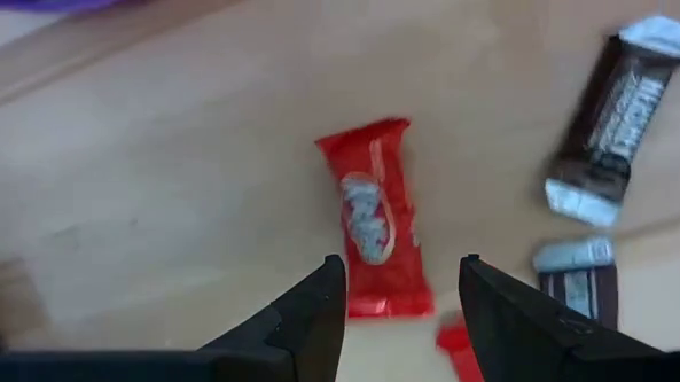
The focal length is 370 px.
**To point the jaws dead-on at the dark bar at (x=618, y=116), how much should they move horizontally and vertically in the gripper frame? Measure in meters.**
0.083 meters to the right, 0.040 meters up

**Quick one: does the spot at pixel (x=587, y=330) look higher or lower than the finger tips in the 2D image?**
lower

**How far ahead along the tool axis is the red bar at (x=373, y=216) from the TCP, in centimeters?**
approximately 4.0 centimeters

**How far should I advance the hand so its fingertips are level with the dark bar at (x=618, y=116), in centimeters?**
approximately 4.6 centimeters

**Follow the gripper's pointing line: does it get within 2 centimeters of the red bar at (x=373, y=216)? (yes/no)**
yes

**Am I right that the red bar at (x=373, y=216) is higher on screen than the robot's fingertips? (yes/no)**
yes

